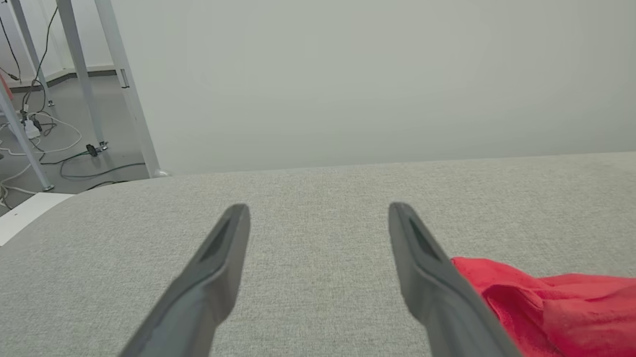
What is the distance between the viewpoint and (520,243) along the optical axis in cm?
30.4

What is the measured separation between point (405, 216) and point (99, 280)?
0.30m

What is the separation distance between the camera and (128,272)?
298mm

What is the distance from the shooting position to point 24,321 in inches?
10.23

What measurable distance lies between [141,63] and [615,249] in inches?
28.23

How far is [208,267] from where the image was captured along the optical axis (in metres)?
0.08

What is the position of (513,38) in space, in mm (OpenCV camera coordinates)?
(324, -233, 595)

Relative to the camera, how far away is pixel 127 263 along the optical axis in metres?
0.31

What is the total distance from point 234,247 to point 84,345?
23.5cm

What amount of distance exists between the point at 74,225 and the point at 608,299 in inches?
18.72

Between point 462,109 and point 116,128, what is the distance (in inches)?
68.19

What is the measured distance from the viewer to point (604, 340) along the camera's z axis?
0.588 feet

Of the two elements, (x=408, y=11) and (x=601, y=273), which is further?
(x=408, y=11)

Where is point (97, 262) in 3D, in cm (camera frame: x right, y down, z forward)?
(-20.6, 7.9, 31.5)

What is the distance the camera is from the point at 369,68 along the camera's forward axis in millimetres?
626

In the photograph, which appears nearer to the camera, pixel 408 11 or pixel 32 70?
pixel 408 11

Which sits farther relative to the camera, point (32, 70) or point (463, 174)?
point (32, 70)

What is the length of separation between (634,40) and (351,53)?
474 millimetres

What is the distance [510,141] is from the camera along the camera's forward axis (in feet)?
2.25

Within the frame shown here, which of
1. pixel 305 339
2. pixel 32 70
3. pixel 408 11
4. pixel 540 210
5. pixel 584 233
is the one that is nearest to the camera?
pixel 305 339

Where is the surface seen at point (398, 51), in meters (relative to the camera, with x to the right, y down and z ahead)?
(0.136, -0.217, 0.610)

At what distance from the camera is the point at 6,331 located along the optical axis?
0.25m

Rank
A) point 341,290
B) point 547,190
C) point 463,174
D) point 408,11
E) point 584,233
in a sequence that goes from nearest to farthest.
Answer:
1. point 341,290
2. point 584,233
3. point 547,190
4. point 463,174
5. point 408,11
